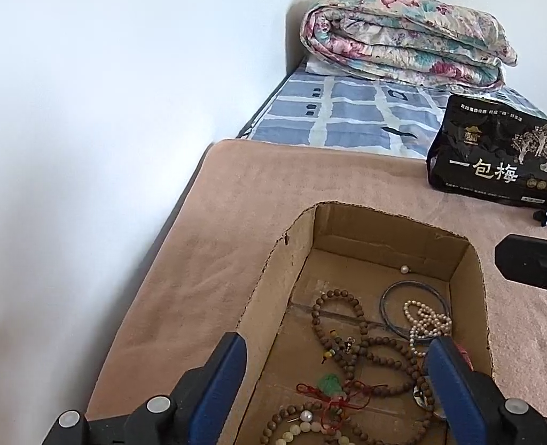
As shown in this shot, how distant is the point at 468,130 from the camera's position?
1.266ft

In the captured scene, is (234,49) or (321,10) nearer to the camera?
(234,49)

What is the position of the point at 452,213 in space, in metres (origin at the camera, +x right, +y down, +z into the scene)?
(0.242, -0.017, 0.402)

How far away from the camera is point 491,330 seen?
10.15 inches

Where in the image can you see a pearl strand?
(427, 324)

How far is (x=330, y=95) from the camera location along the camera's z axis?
842 millimetres

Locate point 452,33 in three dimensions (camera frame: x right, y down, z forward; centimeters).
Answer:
(52.8, -62.3, 80.9)

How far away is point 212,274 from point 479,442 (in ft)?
0.99

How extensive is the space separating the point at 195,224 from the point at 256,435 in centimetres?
25.7

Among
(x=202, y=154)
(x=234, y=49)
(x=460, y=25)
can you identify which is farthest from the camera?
(x=460, y=25)

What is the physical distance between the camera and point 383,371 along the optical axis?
236mm

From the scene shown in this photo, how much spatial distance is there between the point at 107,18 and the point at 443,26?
3.198 feet

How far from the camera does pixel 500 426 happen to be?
0.06 m

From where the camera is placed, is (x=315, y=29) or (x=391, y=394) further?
(x=315, y=29)

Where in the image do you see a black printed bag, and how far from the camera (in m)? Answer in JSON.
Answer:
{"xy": [505, 153], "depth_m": 0.381}

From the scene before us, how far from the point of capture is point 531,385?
202mm

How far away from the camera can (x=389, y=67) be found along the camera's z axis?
957 mm

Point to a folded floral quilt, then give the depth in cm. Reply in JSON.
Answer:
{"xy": [403, 43], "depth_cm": 90.0}

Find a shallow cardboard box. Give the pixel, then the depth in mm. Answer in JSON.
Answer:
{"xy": [376, 220], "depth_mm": 308}

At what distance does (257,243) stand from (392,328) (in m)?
0.18

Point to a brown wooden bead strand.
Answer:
(360, 340)

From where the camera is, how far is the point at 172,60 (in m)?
0.37
